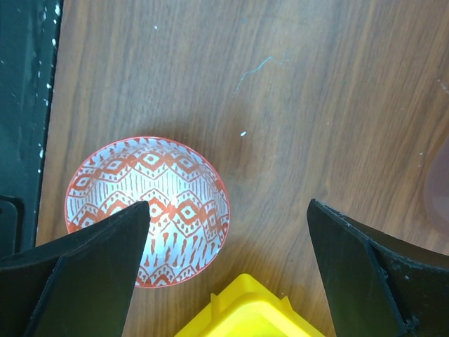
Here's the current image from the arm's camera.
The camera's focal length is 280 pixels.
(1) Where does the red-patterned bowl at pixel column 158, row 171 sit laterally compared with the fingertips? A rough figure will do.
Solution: 6 centimetres to the left
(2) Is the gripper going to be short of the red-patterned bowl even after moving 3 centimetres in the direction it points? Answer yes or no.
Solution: yes
